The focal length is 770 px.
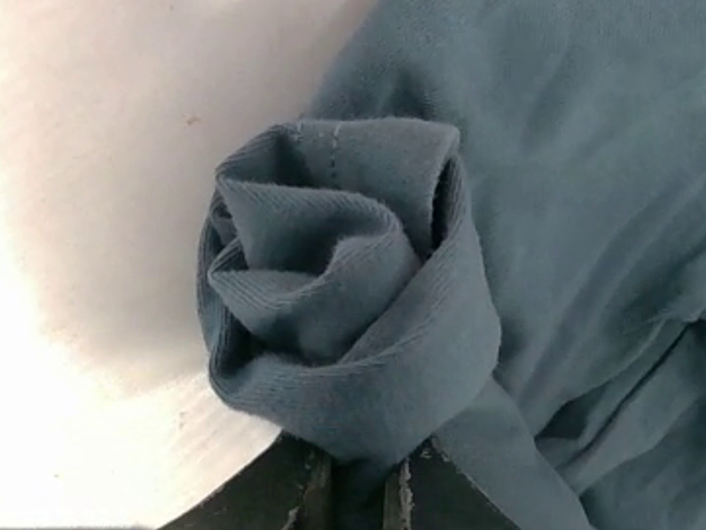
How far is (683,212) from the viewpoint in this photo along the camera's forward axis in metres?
0.18

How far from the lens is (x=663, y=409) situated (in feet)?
0.65

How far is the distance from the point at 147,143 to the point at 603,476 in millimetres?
153

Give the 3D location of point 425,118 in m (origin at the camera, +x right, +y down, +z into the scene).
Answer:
(0.014, -0.027, 0.144)

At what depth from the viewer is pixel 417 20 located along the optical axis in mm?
137

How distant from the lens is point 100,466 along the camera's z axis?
16.0 centimetres

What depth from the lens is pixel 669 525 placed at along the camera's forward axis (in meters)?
0.23

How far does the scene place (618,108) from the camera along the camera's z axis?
0.16 meters

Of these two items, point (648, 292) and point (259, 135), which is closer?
point (259, 135)

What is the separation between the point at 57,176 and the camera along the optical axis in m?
0.13

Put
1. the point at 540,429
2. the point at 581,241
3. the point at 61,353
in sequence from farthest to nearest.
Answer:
the point at 540,429, the point at 581,241, the point at 61,353

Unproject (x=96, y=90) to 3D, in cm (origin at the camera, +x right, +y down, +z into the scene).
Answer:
(-4.2, -2.9, 13.1)

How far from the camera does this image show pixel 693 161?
17.1 centimetres

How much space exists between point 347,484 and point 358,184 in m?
0.05

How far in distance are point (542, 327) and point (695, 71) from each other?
0.06m

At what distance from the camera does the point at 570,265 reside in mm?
172

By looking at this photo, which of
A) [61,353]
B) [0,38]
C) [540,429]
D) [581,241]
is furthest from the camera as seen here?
[540,429]

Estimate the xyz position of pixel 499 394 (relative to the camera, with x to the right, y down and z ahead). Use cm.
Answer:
(3.2, 2.8, 16.4)

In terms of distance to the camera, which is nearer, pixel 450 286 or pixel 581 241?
pixel 450 286

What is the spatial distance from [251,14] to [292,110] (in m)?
0.02

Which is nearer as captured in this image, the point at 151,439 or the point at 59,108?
the point at 59,108

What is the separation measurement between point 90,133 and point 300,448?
0.07 meters

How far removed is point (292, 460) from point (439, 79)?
0.07 meters
